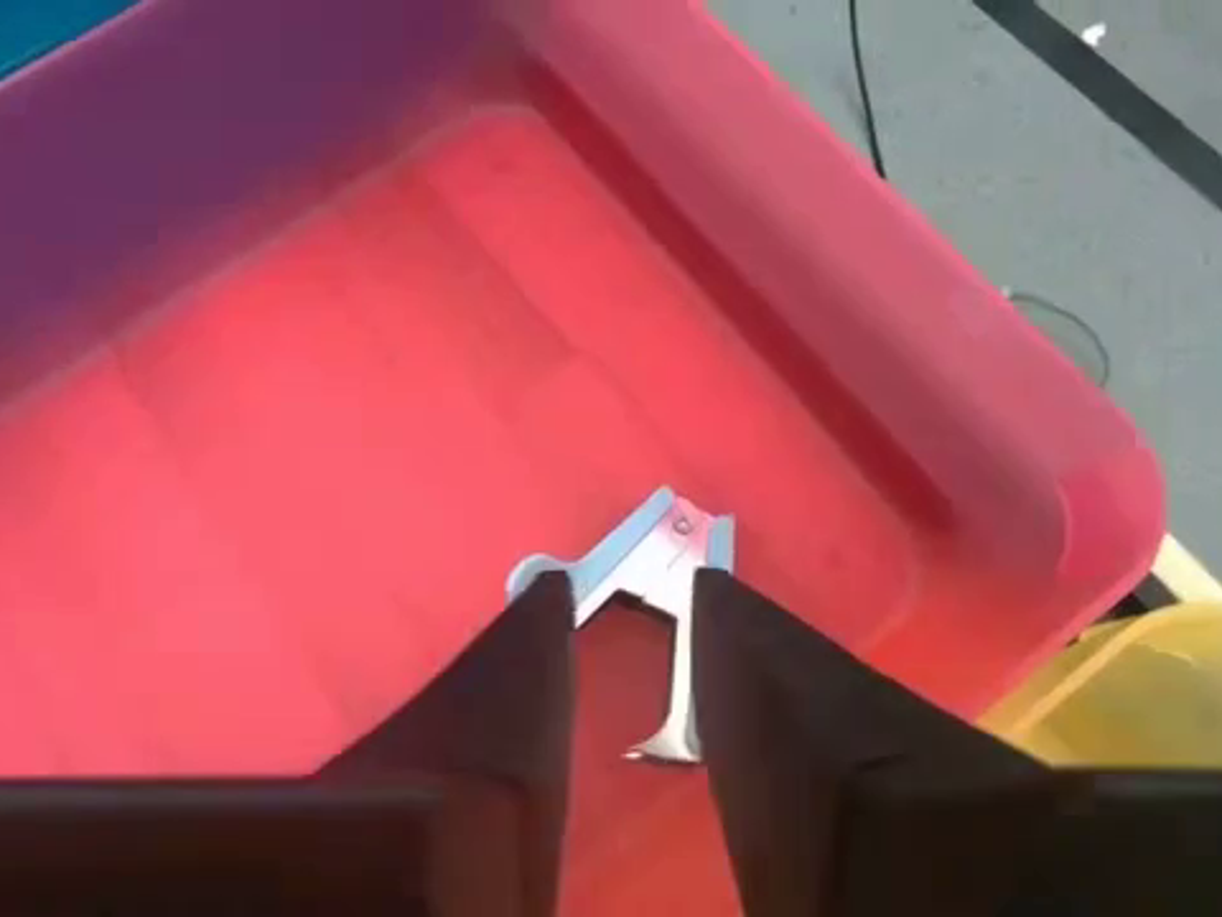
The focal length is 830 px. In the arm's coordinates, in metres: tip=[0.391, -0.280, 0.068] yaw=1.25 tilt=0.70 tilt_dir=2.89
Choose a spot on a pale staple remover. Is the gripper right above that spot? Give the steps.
Pale staple remover: pixel (658, 574)
Going straight down, the gripper lands at: (627, 662)
Error right in the image ≈ 0.006 m
Error up in the image ≈ 0.016 m
Image right, in the arm's axes = (cos(yaw), sin(yaw)) = (cos(1.25), sin(1.25)) = (0.315, 0.949)
Image up, in the arm's axes = (-sin(yaw), cos(yaw)) = (-0.949, 0.315)
Move = error right × image right + error up × image up = 0.006 × (0.315, 0.949) + 0.016 × (-0.949, 0.315) = (-0.013, 0.011) m
Goal = tip + move = (0.391, -0.280) + (-0.013, 0.011) = (0.378, -0.269) m
Distance to move = √((-0.013)² + 0.011²) = 0.017 m
Lined up (within 0.02 m)? 0.017 < 0.02, so yes
